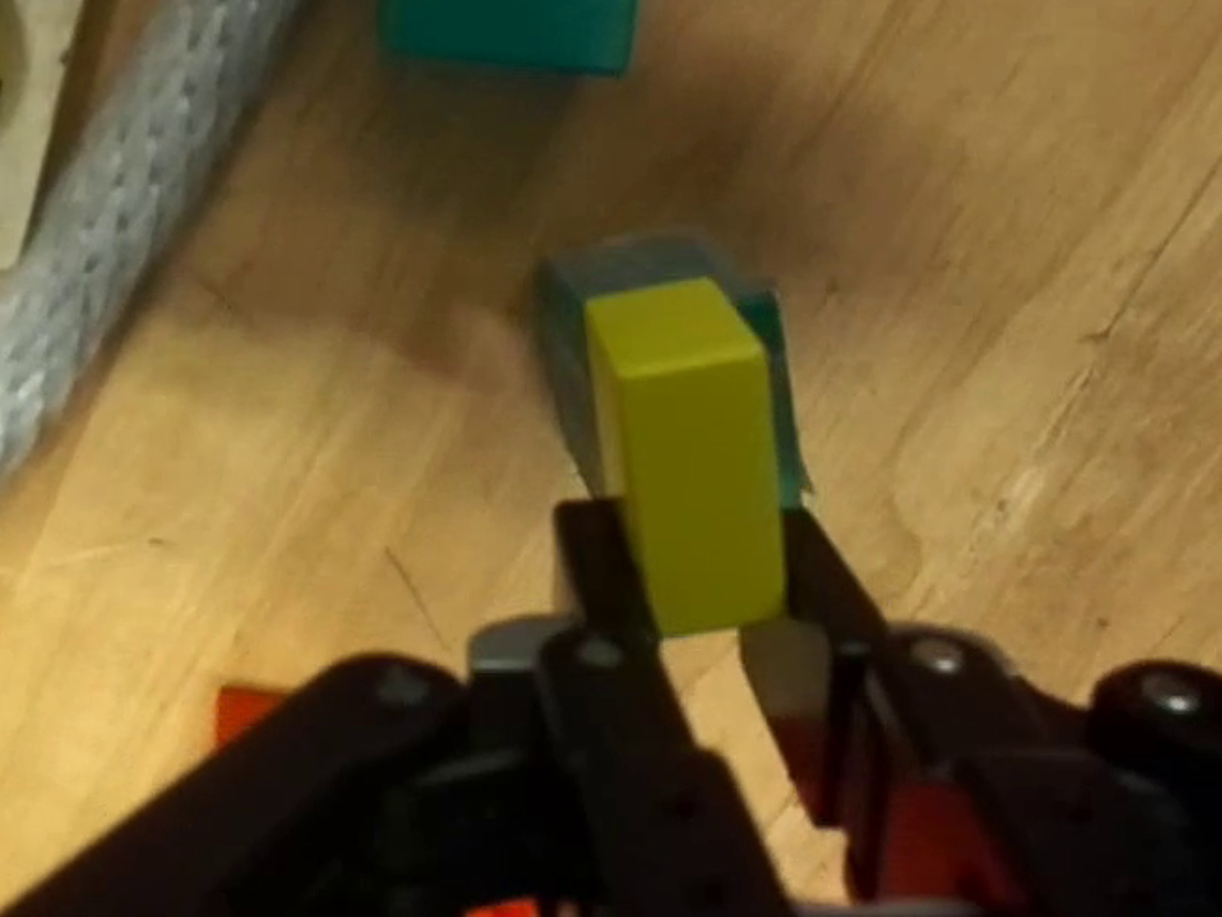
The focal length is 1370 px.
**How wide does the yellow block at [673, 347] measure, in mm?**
Something like 19 millimeters.

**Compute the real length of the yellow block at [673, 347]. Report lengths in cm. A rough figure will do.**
Maybe 4 centimeters.

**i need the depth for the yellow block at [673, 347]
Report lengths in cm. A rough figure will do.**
Maybe 15 centimeters.

